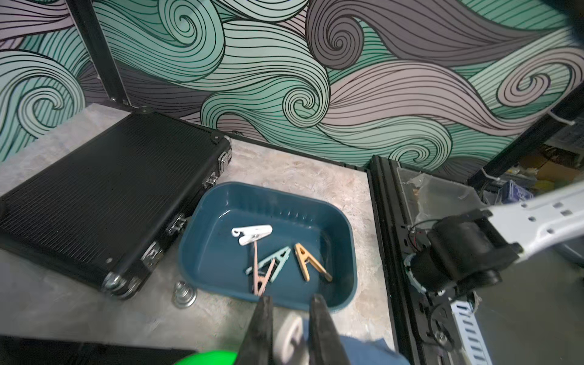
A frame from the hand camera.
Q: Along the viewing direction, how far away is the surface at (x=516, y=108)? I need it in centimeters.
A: 44.9 cm.
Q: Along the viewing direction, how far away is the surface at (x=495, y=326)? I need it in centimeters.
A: 34.7 cm.
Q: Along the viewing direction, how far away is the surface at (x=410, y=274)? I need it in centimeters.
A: 35.6 cm.
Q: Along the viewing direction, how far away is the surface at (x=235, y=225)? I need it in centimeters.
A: 36.4 cm.
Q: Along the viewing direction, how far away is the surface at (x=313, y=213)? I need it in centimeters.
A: 37.3 cm.
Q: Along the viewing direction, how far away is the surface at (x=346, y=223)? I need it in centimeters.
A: 34.0 cm.
